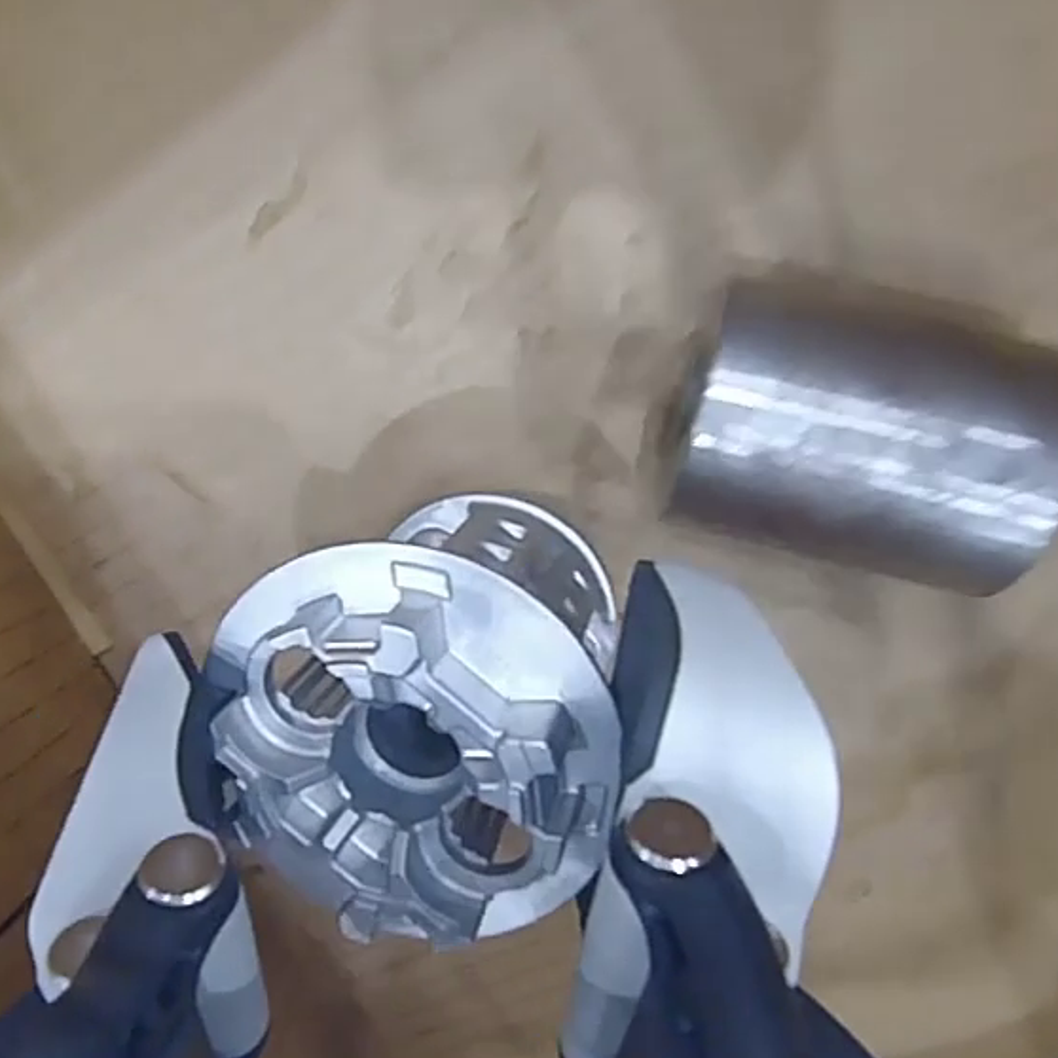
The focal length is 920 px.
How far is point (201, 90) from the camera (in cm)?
15.7
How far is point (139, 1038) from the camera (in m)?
0.08
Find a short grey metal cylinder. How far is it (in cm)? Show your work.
Position in the image: (863, 427)
Endpoints: (845, 559), (912, 302)
Apparent size = sqrt((912 - 845)^2 + (559 - 302)^2) = 266 px
Physical size ≈ 3.9 cm
Depth = focal length * physical size / apparent size = 920 * 3.9 / 266 = 13.5 cm
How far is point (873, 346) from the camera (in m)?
0.12
